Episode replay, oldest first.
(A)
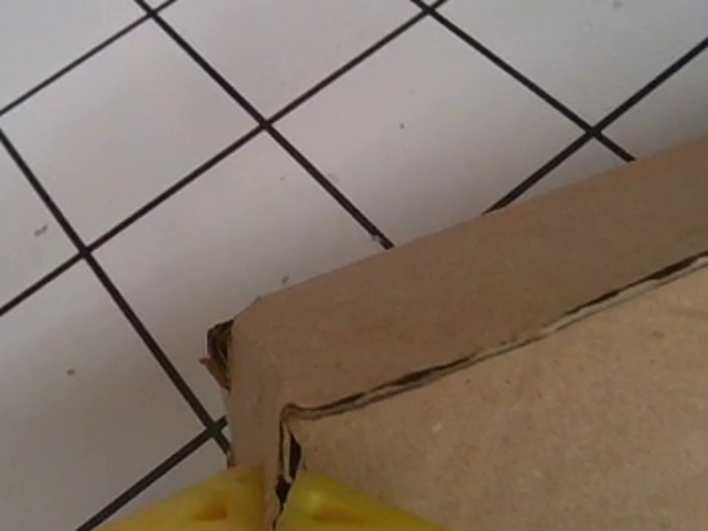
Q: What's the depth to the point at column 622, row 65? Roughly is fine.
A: 36 cm
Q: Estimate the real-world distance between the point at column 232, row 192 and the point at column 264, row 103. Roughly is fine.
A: 5 cm
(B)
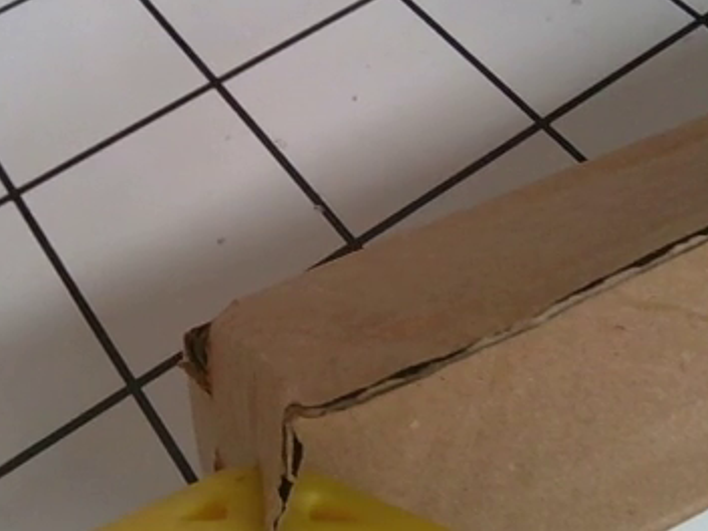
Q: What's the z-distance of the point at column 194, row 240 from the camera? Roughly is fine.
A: 31 cm
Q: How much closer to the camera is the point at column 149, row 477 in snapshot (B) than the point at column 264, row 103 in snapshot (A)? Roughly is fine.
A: 10 cm
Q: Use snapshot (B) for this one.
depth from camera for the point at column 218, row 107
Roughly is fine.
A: 34 cm
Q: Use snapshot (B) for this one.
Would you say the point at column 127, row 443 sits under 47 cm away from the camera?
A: yes
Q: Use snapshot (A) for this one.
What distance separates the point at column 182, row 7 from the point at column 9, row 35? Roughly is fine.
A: 10 cm
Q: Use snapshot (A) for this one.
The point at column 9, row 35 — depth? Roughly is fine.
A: 40 cm
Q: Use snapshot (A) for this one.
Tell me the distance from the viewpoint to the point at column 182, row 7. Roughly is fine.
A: 40 cm
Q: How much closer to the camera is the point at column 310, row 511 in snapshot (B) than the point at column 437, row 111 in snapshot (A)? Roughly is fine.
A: 27 cm
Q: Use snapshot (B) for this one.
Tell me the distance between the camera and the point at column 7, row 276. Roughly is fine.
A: 30 cm
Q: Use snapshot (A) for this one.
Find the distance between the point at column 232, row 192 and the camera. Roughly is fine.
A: 34 cm
